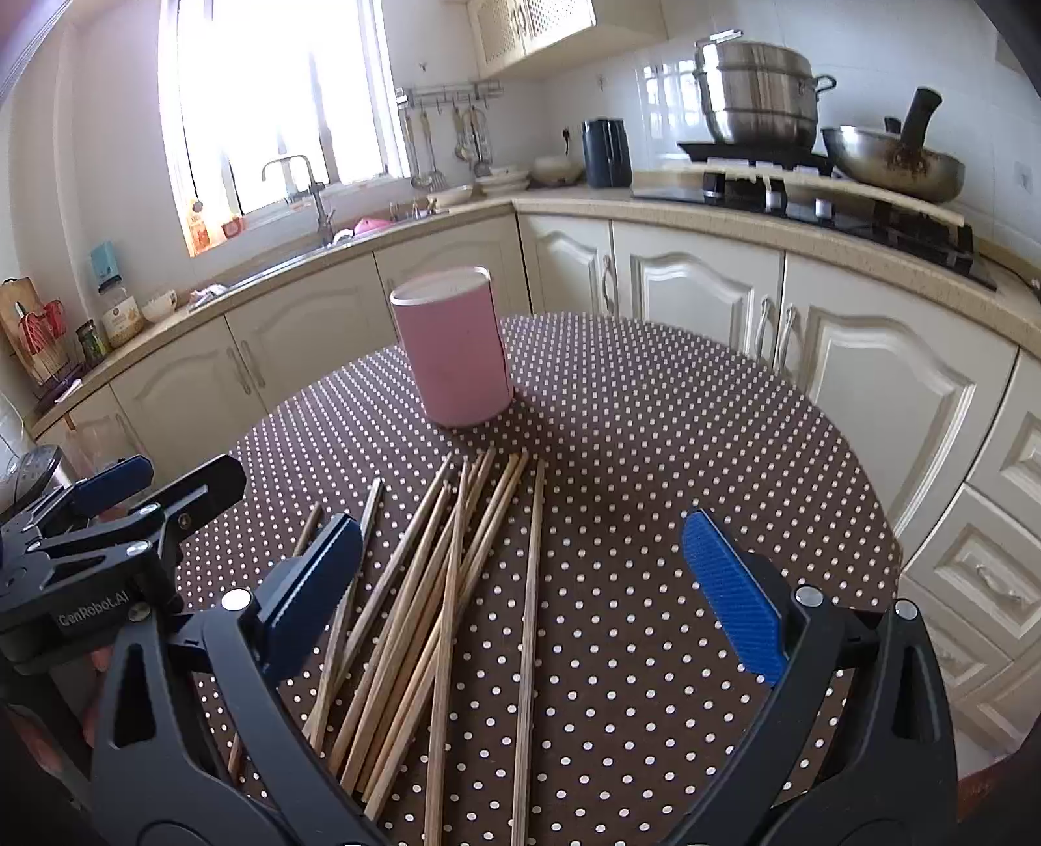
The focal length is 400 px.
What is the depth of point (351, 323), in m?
1.001
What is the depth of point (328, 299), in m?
0.941
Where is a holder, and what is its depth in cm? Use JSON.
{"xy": [451, 347], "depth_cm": 29.5}
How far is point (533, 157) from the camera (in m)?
1.608
